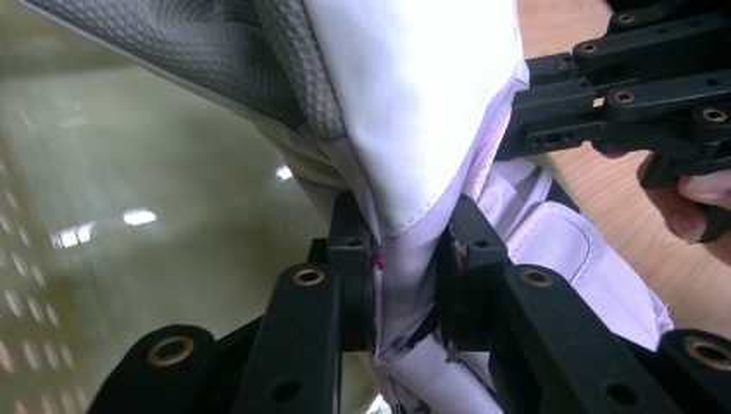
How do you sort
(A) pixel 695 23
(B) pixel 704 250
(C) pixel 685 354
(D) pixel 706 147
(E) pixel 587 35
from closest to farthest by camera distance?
(C) pixel 685 354, (D) pixel 706 147, (A) pixel 695 23, (B) pixel 704 250, (E) pixel 587 35

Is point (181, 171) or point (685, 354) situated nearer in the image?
point (685, 354)

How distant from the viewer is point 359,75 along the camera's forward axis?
74 millimetres

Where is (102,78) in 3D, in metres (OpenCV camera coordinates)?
(-0.138, -0.068, 0.194)

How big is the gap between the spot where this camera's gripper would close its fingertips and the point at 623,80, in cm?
10.5

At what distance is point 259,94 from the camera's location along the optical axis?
88 mm

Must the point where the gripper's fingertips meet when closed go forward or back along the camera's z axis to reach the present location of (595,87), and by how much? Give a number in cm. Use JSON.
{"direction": "forward", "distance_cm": 2.3}

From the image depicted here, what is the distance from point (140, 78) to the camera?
0.667ft

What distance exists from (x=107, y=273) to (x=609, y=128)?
8.13 inches

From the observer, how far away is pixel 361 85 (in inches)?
2.93

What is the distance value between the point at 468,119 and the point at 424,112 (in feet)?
0.047

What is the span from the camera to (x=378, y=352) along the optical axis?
0.100 metres

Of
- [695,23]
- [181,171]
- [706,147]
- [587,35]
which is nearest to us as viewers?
[706,147]

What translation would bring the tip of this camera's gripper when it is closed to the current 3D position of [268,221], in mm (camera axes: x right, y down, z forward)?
(-63, 0, 93)

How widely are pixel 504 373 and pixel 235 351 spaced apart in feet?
0.168

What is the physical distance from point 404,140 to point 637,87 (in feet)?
0.281

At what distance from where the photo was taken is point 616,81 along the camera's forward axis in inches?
5.44

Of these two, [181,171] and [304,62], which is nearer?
[304,62]

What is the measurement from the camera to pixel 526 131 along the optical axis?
0.127 metres

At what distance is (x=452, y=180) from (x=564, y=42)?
0.420 meters

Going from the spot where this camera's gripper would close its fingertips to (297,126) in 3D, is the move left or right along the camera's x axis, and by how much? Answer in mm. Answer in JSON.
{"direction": "left", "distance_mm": 26}

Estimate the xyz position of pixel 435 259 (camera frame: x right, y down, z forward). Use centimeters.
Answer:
(1.7, 1.3, 9.3)

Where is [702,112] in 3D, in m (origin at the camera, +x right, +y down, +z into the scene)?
(0.095, -0.027, 0.105)

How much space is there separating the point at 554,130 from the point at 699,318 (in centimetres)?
33.4

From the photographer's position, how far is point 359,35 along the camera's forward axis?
0.071 meters

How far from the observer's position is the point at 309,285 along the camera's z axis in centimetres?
7.0

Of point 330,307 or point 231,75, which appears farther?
point 231,75
